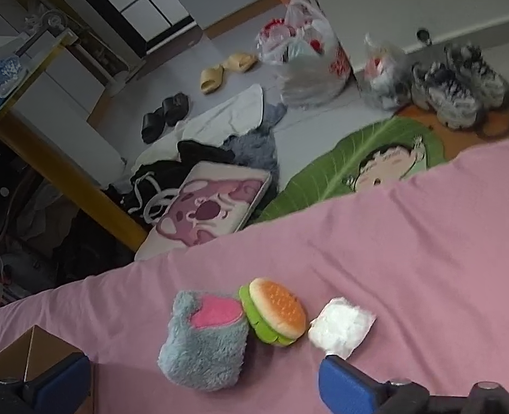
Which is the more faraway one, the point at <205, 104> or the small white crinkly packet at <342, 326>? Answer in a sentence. Of the point at <205, 104> and the small white crinkly packet at <342, 326>, the one with the larger depth is the point at <205, 104>.
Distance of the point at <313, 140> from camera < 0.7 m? no
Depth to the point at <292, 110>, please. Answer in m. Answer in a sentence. Relative to the camera, the point at <292, 110> sits at a depth of 1.31 m.
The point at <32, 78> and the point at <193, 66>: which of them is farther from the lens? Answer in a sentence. Depth comparison of the point at <32, 78> and the point at <193, 66>: the farther is the point at <193, 66>.
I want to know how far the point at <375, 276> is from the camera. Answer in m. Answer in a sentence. The distance between the lens and the point at <375, 276> is 0.29 m.
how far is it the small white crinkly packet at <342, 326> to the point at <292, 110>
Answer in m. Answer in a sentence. The real-world distance between the small white crinkly packet at <342, 326> and the point at <292, 110> is approximately 1.12 m.
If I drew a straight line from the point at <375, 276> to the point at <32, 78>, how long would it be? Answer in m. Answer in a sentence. In the real scene, the point at <375, 276> and the point at <32, 78> are separated by 0.67 m, point to point.
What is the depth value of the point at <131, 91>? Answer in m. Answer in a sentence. The camera sees the point at <131, 91> at a depth of 2.45 m.
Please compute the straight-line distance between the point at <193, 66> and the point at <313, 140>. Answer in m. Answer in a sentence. A string stretched from the point at <193, 66> to the point at <313, 140> would measure 1.20 m.
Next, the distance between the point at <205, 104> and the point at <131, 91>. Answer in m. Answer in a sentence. As the crow flies, the point at <205, 104> to the point at <131, 91> is 0.98 m.
